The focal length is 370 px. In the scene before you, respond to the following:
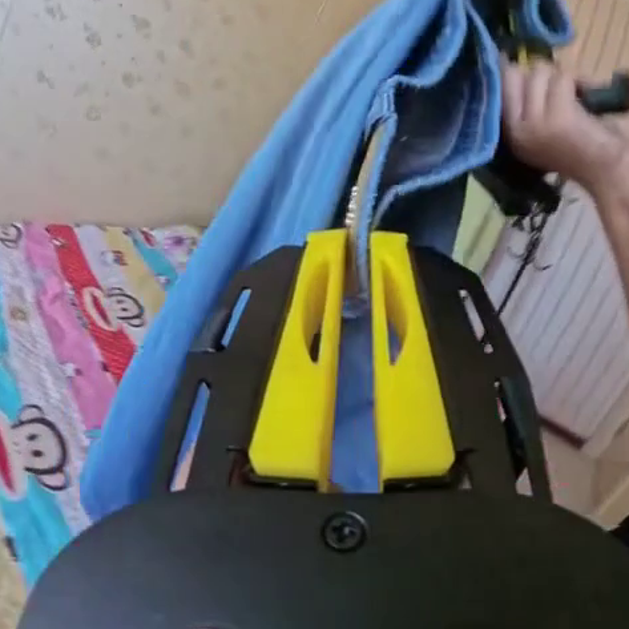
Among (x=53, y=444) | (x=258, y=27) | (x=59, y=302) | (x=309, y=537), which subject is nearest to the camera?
(x=309, y=537)

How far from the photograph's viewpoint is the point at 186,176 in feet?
5.273

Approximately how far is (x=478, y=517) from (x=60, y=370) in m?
1.013

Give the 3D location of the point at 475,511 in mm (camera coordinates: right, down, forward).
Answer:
(25, 33, 54)

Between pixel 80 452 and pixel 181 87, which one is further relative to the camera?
pixel 181 87

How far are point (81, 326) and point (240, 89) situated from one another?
124.9 centimetres

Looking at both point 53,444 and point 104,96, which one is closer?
point 53,444

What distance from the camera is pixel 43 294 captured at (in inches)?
38.56

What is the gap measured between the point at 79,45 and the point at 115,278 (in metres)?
0.843

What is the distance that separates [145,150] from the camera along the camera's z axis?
1396 millimetres

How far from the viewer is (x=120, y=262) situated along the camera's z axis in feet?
4.264

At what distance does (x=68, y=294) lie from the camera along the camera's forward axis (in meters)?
1.040

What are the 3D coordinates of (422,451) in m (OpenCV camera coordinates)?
(0.020, 0.027, 0.069)

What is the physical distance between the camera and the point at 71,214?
1.309 m

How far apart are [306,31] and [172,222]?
1184 mm

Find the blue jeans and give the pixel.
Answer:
(343, 121)

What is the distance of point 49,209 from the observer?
1231 mm

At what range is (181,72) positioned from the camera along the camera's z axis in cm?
129.3
